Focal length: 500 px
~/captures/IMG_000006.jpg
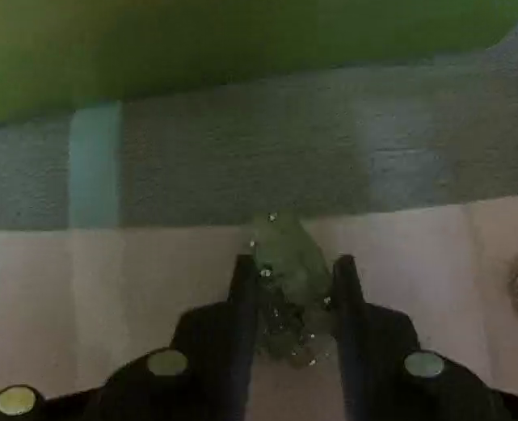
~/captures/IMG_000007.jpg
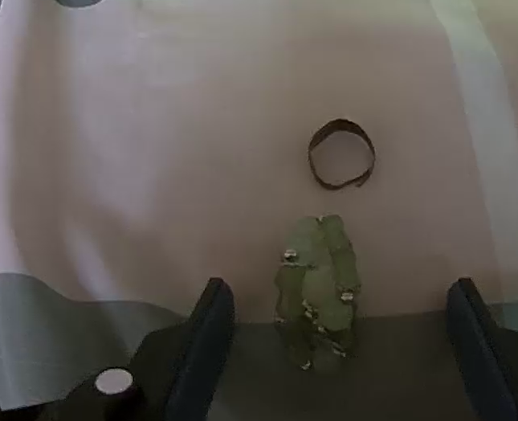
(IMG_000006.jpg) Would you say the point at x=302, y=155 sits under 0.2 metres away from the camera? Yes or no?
Yes.

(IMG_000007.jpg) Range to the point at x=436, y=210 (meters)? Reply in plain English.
Around 0.134 metres.

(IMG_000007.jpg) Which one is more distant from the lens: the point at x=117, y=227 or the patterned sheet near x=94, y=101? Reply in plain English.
It would be the patterned sheet near x=94, y=101.

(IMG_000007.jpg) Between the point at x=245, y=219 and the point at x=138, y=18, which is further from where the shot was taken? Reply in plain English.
Probably the point at x=138, y=18.

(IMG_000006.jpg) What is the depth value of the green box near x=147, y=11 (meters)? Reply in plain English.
The camera is 0.100 metres from the green box near x=147, y=11.

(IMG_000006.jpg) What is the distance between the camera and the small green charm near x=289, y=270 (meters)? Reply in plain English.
I'd estimate 0.127 metres.

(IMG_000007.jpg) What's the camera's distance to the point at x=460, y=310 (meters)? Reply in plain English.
About 0.104 metres from the camera.

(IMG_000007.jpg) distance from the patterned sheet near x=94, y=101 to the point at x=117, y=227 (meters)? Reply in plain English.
The distance is about 0.053 metres.

